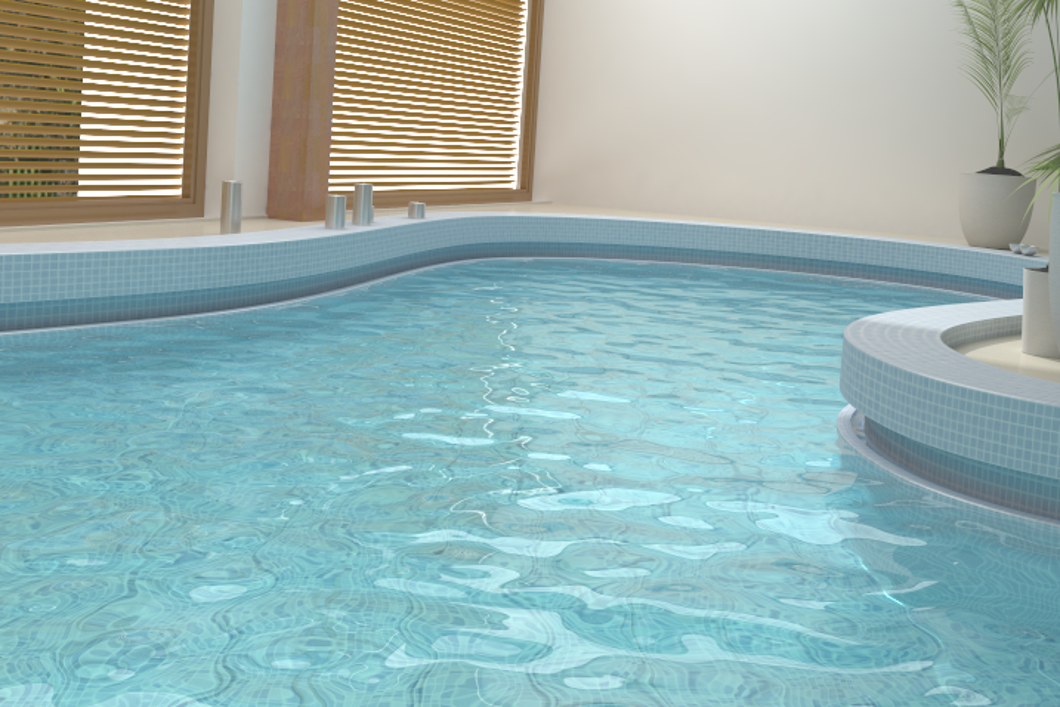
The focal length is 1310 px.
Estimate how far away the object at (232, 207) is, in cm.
759.0
